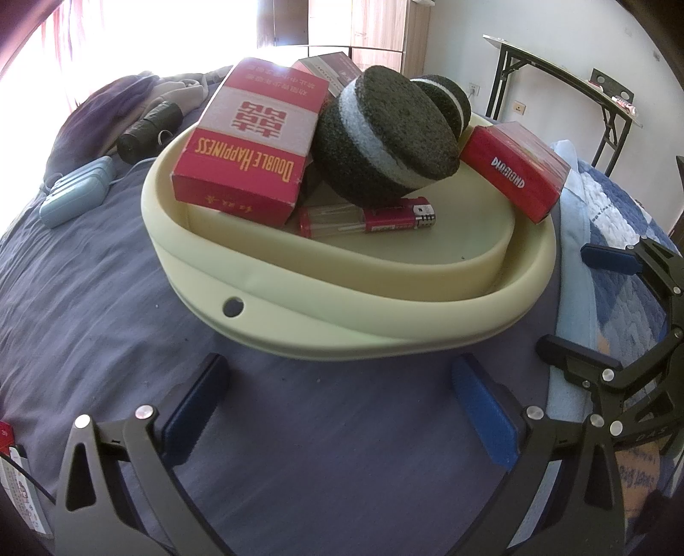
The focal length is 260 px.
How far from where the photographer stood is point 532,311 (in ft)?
0.414

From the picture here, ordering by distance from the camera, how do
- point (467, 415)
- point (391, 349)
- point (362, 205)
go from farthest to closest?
point (362, 205), point (467, 415), point (391, 349)

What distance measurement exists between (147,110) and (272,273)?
1.007 feet

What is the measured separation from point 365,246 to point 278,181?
5.8 cm

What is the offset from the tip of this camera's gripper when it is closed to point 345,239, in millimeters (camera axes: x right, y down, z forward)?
(4, -59, 5)

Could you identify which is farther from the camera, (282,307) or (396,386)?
(396,386)

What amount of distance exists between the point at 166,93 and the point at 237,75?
245 mm

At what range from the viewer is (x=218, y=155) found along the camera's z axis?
0.085 m

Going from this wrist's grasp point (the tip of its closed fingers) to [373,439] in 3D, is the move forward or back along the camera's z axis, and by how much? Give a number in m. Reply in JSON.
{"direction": "back", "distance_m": 0.036}

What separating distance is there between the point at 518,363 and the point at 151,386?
0.186 metres

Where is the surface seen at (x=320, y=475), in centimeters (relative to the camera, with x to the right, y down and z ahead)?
(-0.8, 7.6, 8.5)

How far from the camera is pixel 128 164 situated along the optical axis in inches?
7.17

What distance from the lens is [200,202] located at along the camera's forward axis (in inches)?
3.65

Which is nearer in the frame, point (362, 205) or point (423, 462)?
point (423, 462)

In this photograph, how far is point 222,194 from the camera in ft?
0.294

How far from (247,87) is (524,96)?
142.4 cm

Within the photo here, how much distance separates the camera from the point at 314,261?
0.325 feet

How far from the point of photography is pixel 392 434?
96 mm

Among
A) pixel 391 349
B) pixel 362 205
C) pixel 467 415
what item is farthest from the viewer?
pixel 362 205

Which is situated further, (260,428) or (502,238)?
(502,238)

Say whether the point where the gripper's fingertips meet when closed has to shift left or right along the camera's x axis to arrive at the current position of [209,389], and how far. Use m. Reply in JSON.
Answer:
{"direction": "left", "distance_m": 0.051}

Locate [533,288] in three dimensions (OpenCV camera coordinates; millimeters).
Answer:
(80, 1, 87)

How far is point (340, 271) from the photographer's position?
0.099 m

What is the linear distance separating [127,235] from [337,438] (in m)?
0.179

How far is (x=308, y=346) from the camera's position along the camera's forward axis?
76 mm

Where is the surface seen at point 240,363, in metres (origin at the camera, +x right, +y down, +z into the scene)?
(-0.045, 0.036, 0.111)

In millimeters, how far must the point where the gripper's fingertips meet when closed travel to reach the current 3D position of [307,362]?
23
